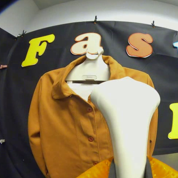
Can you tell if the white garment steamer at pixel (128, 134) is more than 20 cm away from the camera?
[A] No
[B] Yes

A

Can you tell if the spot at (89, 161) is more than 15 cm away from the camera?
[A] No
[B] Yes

B

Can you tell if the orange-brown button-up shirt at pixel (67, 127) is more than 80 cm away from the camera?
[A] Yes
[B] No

B

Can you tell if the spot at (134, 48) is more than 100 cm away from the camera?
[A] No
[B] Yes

A

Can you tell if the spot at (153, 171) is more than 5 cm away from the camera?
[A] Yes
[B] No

A

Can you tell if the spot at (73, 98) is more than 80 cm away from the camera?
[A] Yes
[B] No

B

